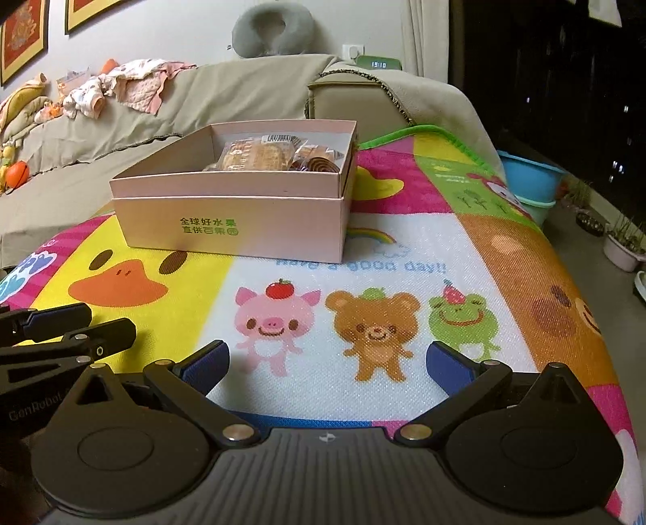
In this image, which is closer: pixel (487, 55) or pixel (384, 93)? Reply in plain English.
For pixel (487, 55) versus pixel (384, 93), closer to the camera is pixel (384, 93).
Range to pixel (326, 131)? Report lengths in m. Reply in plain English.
In camera coordinates, pixel (326, 131) has a depth of 0.329 m.
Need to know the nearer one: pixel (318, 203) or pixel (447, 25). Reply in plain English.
When pixel (318, 203) and pixel (447, 25) are compared by distance to the camera, the closer is pixel (318, 203).
